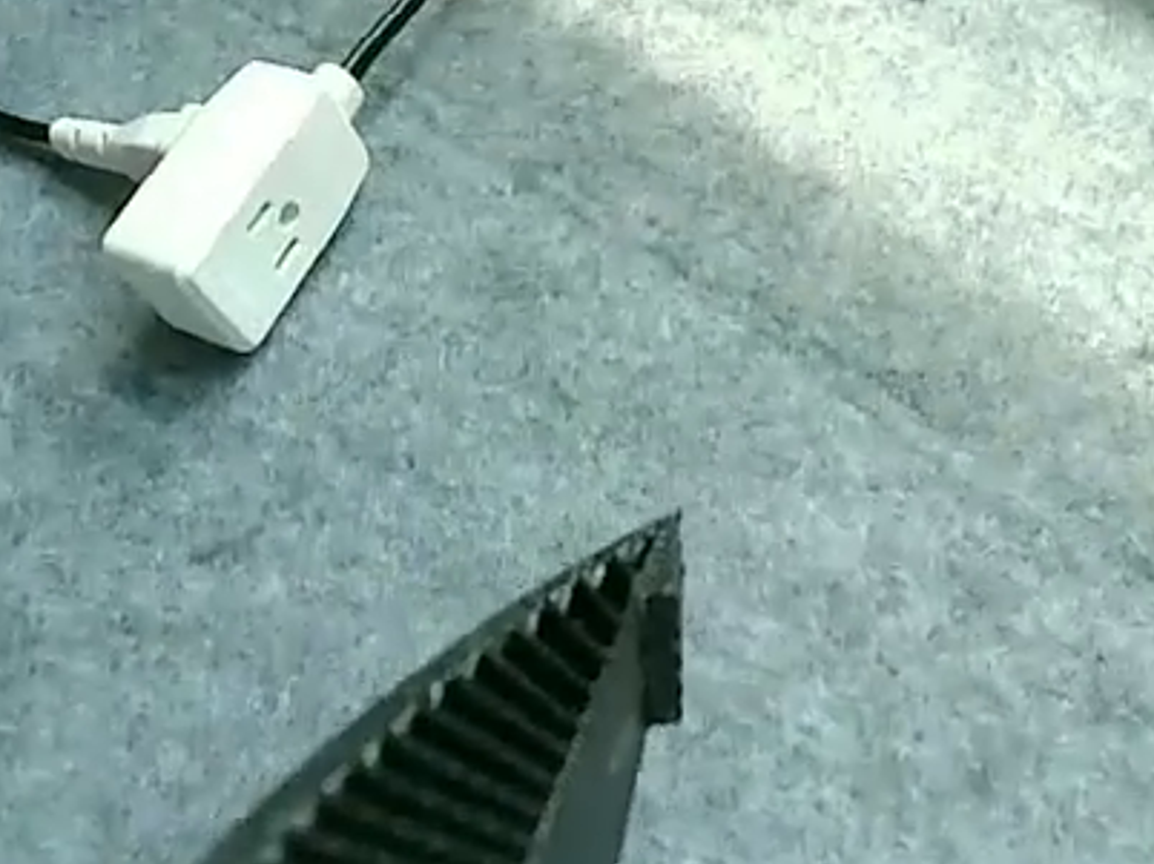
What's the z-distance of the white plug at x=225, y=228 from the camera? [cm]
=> 22
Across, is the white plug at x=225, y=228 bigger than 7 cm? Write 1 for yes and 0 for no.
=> 0
